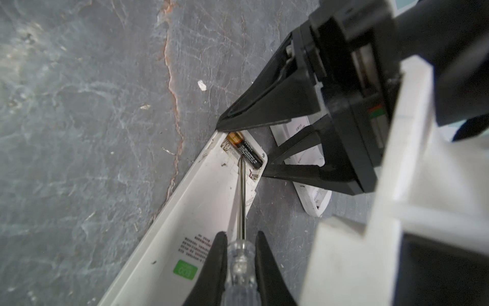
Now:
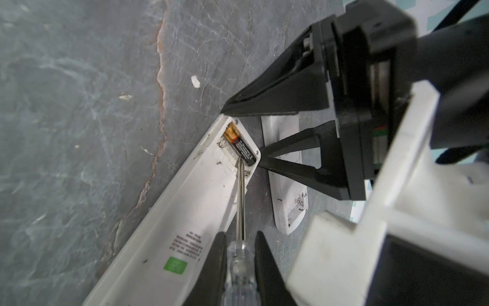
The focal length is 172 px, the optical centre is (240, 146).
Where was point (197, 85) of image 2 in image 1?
[204, 88]
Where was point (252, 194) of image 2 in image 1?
[271, 184]
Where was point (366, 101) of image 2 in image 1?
moved
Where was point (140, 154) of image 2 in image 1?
[163, 154]
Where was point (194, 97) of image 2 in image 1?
[202, 99]
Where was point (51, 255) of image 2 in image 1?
[102, 247]
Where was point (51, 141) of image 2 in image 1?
[92, 150]
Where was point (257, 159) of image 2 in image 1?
moved
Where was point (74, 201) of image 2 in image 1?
[115, 199]
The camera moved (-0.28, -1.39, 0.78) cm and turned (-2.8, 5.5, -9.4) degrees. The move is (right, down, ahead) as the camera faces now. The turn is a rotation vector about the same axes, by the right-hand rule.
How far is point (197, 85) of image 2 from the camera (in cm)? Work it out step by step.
Match in image 1: (204, 88)
Lens distortion: small
Without the rotation = (204, 88) rotated by (2.8, -5.5, 9.4) degrees = (197, 70)
Shift in y = 70 - 85 = -15 px
Pixels from centre = 70 - 146 = -76 px
Depth = (focal length × move down - pixels from centre × move ahead) / shift = (172 × (-1.39) - (-76) × 0.78) / (-15) = (-239.08 - (-59.28)) / (-15) = -179.8 / (-15) = 12.0 cm
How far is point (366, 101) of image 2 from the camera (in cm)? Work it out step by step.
Match in image 1: it moved, so can't triangulate
Depth ≈ 8.2 cm
